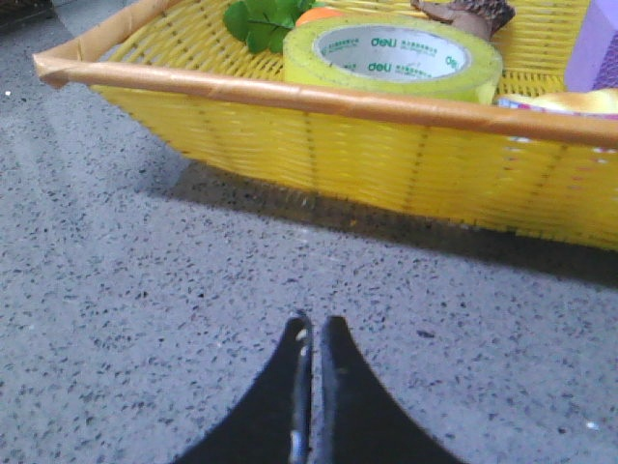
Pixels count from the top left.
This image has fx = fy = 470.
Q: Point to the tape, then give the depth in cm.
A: (392, 56), 29.0 centimetres
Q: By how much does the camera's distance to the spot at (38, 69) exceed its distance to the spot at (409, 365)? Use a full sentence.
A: Compared with the spot at (409, 365), the spot at (38, 69) is farther from the lens by 4.4 centimetres.
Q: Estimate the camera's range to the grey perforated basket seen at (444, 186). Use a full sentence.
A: The camera can't see the grey perforated basket from here.
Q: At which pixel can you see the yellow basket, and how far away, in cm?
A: (290, 97), 17.0 centimetres
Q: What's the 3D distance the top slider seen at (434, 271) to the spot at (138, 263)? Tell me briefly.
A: This photo doesn't show any top slider.
